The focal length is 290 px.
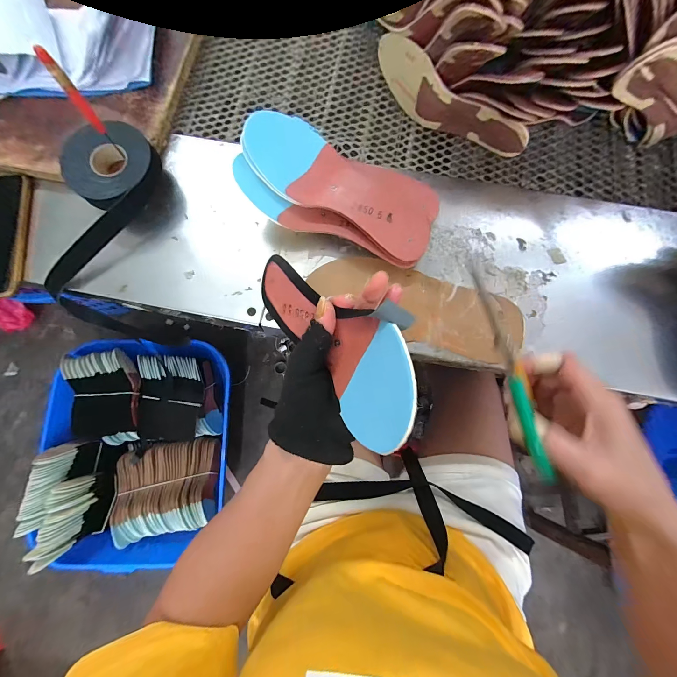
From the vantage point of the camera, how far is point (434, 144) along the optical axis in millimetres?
409

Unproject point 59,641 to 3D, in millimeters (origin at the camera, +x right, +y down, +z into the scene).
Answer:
(-881, 957, 918)

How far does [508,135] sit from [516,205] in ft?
0.336

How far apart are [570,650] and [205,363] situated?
54.75 inches

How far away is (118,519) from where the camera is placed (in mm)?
806

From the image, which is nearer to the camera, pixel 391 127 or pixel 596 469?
pixel 596 469

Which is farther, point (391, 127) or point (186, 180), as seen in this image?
point (391, 127)

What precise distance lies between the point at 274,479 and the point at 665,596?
0.297 metres

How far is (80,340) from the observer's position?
3.468 ft

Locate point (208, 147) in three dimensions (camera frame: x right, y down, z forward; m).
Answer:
(-0.170, -0.250, 0.379)

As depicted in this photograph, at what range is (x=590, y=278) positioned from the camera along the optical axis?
0.378m

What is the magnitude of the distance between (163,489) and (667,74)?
1189 mm

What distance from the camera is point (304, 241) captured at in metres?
0.361

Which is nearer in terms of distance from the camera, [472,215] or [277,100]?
[472,215]

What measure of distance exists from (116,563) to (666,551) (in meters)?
1.106

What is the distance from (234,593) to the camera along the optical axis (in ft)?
0.741

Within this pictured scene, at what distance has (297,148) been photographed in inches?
12.62

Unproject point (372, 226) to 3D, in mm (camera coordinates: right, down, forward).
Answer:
(38, -125, 323)

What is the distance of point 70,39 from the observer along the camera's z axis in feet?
1.286

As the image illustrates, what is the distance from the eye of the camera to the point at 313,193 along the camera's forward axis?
0.331 metres

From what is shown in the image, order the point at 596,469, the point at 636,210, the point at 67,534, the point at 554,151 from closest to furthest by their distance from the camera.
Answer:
the point at 596,469 → the point at 636,210 → the point at 554,151 → the point at 67,534

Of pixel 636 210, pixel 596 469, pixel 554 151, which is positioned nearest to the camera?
pixel 596 469

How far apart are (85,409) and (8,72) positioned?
0.781 meters
